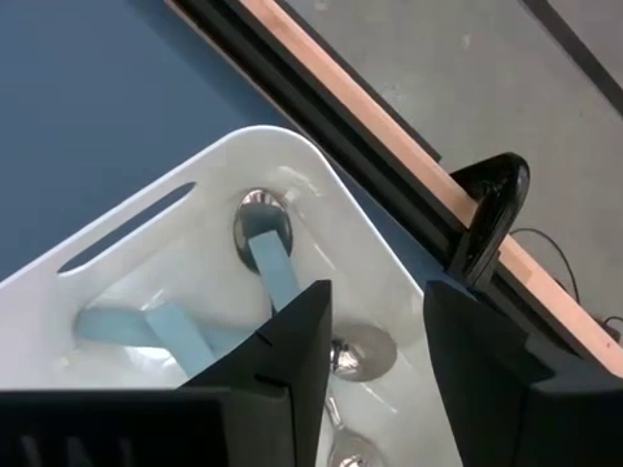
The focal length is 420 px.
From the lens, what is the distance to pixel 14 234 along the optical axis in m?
0.21

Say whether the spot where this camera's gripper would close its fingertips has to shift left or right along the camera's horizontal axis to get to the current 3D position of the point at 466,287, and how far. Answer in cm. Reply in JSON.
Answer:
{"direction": "right", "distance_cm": 6.3}

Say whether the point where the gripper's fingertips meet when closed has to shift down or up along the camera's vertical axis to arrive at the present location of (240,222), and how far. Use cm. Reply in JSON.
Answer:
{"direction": "up", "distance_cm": 2.4}

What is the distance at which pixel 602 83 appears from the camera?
122.9 cm

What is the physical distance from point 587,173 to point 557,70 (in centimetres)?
32.4

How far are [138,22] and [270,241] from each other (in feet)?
0.45

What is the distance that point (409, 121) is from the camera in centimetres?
110.5

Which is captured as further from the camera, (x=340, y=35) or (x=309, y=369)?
(x=340, y=35)

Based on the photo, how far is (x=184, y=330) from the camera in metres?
0.21

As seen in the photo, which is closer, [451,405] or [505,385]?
[505,385]

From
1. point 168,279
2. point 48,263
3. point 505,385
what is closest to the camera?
point 505,385

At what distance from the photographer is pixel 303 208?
0.691ft

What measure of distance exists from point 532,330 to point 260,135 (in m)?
0.18

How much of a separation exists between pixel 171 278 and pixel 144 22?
0.449ft

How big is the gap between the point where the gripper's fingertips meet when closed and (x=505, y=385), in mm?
48

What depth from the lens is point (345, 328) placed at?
221mm

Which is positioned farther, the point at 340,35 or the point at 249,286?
the point at 340,35

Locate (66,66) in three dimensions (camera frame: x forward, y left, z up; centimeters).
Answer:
(22.3, 12.3, 8.5)

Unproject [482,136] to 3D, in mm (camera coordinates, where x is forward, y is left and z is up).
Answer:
(1140, -478, 271)

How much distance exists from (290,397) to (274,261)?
5.93 inches

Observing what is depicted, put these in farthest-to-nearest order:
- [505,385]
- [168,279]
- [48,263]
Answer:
1. [168,279]
2. [48,263]
3. [505,385]

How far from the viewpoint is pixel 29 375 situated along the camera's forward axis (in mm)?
178

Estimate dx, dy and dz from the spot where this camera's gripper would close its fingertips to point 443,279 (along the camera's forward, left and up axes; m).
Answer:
(0.126, -0.055, -0.008)

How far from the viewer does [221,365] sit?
67 millimetres

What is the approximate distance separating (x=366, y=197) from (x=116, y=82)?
0.14m

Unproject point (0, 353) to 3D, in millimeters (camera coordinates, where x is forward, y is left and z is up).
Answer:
(153, 106, -41)

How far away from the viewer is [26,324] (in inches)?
6.33
